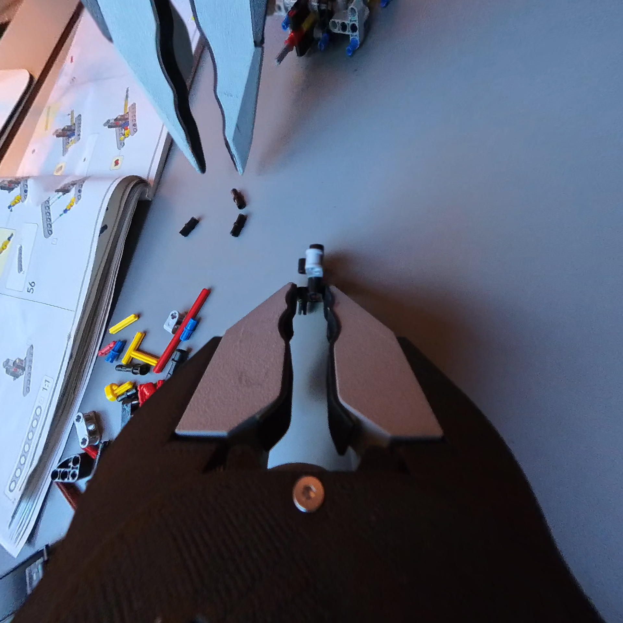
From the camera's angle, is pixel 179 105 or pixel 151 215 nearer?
pixel 179 105

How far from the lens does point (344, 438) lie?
0.075 metres

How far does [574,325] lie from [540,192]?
70mm

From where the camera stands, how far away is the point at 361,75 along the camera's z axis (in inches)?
7.33

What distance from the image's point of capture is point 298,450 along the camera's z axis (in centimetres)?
13.9

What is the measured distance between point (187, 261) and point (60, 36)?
42.1 cm

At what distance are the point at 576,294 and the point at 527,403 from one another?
56 millimetres

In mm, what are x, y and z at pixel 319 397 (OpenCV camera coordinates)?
(4, 47, 143)

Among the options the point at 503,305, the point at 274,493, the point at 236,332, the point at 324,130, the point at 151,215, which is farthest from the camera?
the point at 151,215

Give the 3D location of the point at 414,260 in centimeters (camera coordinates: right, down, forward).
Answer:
(5.8, -2.8, 14.6)

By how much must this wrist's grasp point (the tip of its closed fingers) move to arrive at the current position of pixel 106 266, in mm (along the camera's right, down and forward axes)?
(-151, -18, 41)

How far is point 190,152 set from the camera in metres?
0.160

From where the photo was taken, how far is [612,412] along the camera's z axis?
108 millimetres

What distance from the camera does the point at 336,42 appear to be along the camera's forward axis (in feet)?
0.657

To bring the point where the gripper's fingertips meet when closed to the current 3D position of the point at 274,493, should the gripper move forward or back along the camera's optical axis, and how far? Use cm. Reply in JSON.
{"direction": "back", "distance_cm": 10.2}

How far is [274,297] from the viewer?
0.118 metres

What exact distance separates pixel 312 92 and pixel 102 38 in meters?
0.292

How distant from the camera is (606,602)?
0.096 meters

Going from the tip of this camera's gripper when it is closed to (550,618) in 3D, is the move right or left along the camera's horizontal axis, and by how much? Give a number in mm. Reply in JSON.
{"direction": "right", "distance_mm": 34}

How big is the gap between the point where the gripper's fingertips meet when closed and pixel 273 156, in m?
0.109

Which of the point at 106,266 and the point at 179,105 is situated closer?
the point at 179,105

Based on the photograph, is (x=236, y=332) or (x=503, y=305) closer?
(x=236, y=332)

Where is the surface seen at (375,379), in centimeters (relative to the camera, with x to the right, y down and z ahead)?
(1.9, 2.0, 7.9)

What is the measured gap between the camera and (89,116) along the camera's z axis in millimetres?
262

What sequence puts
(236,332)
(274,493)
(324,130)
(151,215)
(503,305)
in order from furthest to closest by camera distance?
(151,215)
(324,130)
(503,305)
(236,332)
(274,493)

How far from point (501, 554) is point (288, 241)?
161 mm

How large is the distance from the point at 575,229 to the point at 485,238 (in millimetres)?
38
